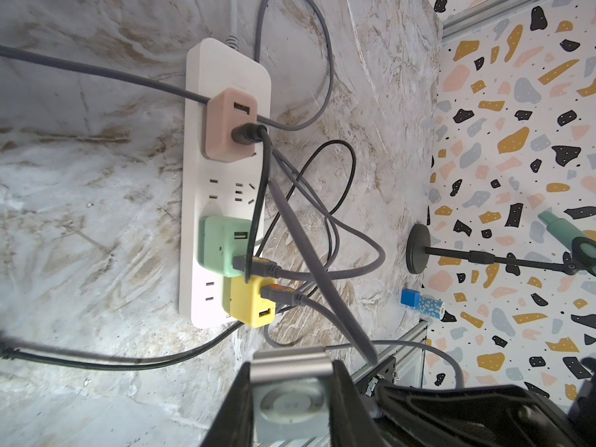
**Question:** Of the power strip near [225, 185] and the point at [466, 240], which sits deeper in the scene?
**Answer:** point at [466, 240]

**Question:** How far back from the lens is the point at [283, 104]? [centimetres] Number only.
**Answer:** 30.0

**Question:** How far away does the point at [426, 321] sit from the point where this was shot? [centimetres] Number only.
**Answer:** 73.2

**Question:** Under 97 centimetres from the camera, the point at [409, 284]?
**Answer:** yes

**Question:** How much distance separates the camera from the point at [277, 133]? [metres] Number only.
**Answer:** 0.298

